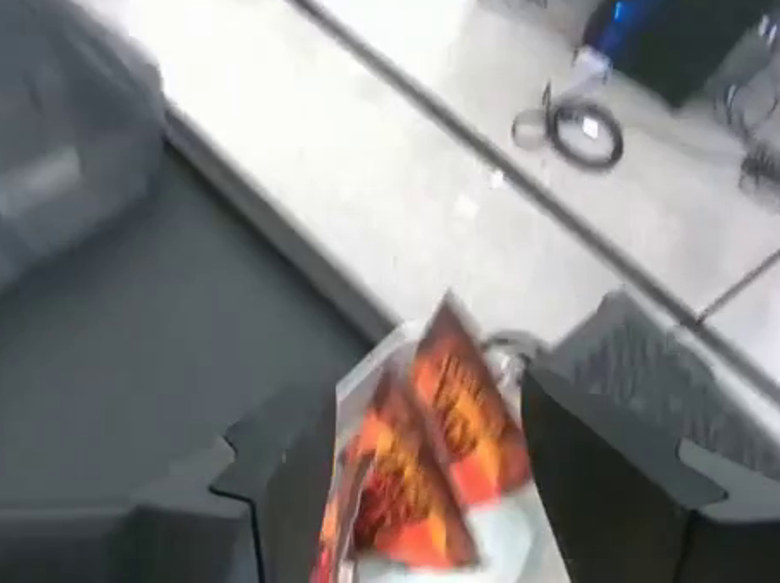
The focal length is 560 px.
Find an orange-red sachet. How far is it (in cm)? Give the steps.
Position in the image: (451, 375)
Opposite edges: (431, 322), (501, 494)
Size in the image = √((501 - 431)² + (494 - 322)²) = 186 px
True size ≈ 8.0 cm
Distance from the camera = focal length × true size / size in the image = 560 × 8.0 / 186 = 24.1 cm
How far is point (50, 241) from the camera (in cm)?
32.6
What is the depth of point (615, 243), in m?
1.69
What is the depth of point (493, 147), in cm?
176.9
